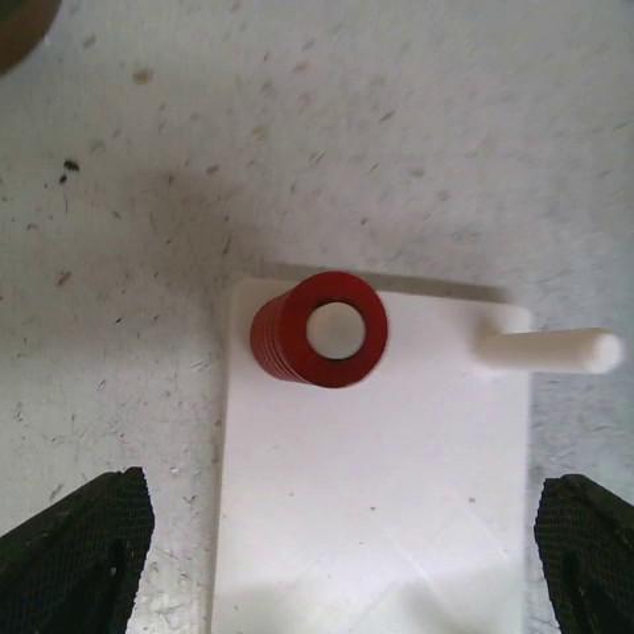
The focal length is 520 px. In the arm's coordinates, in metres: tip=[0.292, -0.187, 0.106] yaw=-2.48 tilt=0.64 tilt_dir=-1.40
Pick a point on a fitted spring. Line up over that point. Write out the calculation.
Fitted spring: pixel (318, 328)
Spot straight below the gripper: (271, 448)
Offset right in the image ~ 0.002 m
Offset up in the image ~ 0.035 m
Image right, in the arm's axes = (cos(yaw), sin(yaw)) = (cos(-2.48), sin(-2.48)) = (-0.789, -0.614)
Image up, in the arm's axes = (-sin(yaw), cos(yaw)) = (0.614, -0.789)
Move = offset right * image right + offset up * image up = 0.002 * (-0.789, -0.614) + 0.035 * (0.614, -0.789) = (0.020, -0.029) m
New position = tip + move = (0.292, -0.187) + (0.020, -0.029) = (0.312, -0.216) m
Length of the move = sqrt(0.020**2 + (-0.029)**2) = 0.035 m
Lined up to begin with (within 0.02 m)? 0.035 >= 0.02, so no
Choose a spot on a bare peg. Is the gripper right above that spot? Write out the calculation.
Bare peg: pixel (547, 352)
Spot straight below the gripper: (271, 448)
Offset right in the image ~ 0.082 m
Offset up in the image ~ 0.032 m
Image right, in the arm's axes = (cos(yaw), sin(yaw)) = (cos(-2.48), sin(-2.48)) = (-0.789, -0.614)
Image up, in the arm's axes = (-sin(yaw), cos(yaw)) = (0.614, -0.789)
Move = offset right * image right + offset up * image up = 0.082 * (-0.789, -0.614) + 0.032 * (0.614, -0.789) = (-0.045, -0.076) m
New position = tip + move = (0.292, -0.187) + (-0.045, -0.076) = (0.247, -0.263) m
Length of the move = sqrt((-0.045)**2 + (-0.076)**2) = 0.088 m
Lined up (within 0.02 m)? 0.088 >= 0.02, so no
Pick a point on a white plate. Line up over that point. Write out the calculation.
White plate: pixel (363, 502)
Spot straight below the gripper: (271, 448)
Offset right in the image ~ 0.033 m
Offset up in the image ~ -0.021 m
Image right, in the arm's axes = (cos(yaw), sin(yaw)) = (cos(-2.48), sin(-2.48)) = (-0.789, -0.614)
Image up, in the arm's axes = (-sin(yaw), cos(yaw)) = (0.614, -0.789)
Move = offset right * image right + offset up * image up = 0.033 * (-0.789, -0.614) + (-0.021) * (0.614, -0.789) = (-0.039, -0.004) m
New position = tip + move = (0.292, -0.187) + (-0.039, -0.004) = (0.253, -0.191) m
Length of the move = sqrt((-0.039)**2 + (-0.004)**2) = 0.039 m
Lined up to begin with (within 0.02 m)? 0.039 >= 0.02, so no
